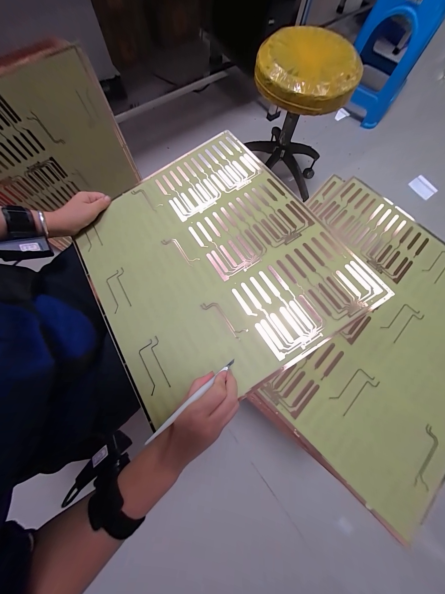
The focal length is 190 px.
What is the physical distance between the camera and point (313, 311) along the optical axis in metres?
0.312

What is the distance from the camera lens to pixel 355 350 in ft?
1.087

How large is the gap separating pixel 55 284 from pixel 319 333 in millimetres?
514

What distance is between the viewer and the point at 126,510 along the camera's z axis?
0.741ft

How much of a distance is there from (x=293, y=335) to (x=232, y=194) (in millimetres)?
304

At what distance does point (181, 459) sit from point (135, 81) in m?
1.766

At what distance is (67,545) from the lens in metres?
0.220

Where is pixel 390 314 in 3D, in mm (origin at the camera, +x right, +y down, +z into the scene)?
(308, 32, 353)

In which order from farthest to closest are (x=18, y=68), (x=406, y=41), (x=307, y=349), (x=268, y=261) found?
1. (x=406, y=41)
2. (x=18, y=68)
3. (x=268, y=261)
4. (x=307, y=349)

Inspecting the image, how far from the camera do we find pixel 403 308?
35.5 centimetres

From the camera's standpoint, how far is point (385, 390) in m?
0.315

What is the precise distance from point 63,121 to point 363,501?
43.23 inches

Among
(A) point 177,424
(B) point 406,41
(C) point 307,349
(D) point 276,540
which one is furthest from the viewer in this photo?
(B) point 406,41

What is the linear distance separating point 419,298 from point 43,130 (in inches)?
40.51

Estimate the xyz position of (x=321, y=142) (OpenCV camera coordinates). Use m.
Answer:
(0.651, -1.021, 1.267)

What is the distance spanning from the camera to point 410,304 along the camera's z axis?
0.357 m

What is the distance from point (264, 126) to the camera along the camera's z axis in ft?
3.741

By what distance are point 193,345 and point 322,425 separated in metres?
0.237

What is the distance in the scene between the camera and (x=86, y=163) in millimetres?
668

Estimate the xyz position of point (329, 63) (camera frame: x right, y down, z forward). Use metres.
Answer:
(0.322, -0.701, 0.577)

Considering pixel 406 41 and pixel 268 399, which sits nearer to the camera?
pixel 268 399

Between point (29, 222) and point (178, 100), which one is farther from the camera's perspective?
point (178, 100)
